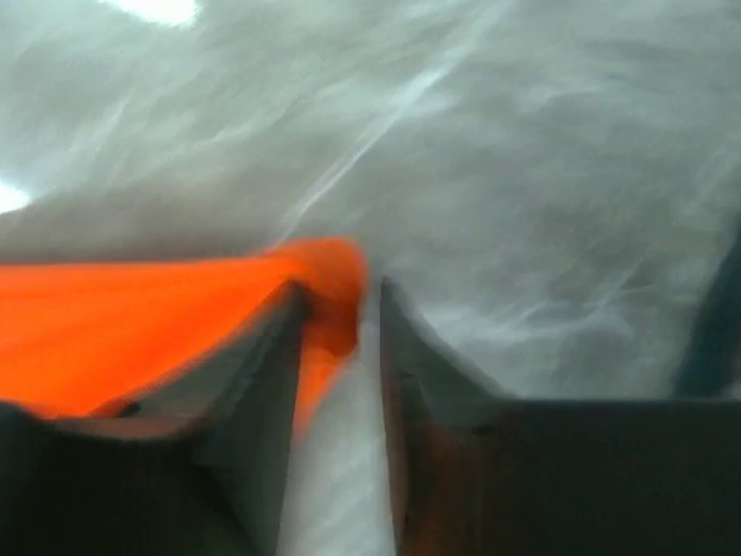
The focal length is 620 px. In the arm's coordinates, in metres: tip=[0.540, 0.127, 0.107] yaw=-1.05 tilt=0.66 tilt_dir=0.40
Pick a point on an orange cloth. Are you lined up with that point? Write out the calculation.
Orange cloth: pixel (57, 340)
Spot straight below the gripper: (326, 216)
Error right in the picture ≈ -0.100 m
Error up in the picture ≈ -0.042 m
Picture right, in the arm's axes = (cos(yaw), sin(yaw)) = (cos(-1.05), sin(-1.05)) = (0.498, -0.867)
Picture up, in the arm's axes = (-sin(yaw), cos(yaw)) = (0.867, 0.498)
Move = error right × picture right + error up × picture up = -0.100 × (0.498, -0.867) + (-0.042) × (0.867, 0.498) = (-0.086, 0.066) m
New position = tip + move = (0.540, 0.127) + (-0.086, 0.066) = (0.454, 0.193) m
Length of the move = √((-0.086)² + 0.066²) = 0.108 m
Lined up (within 0.02 m)? 0.108 ≥ 0.02, so no
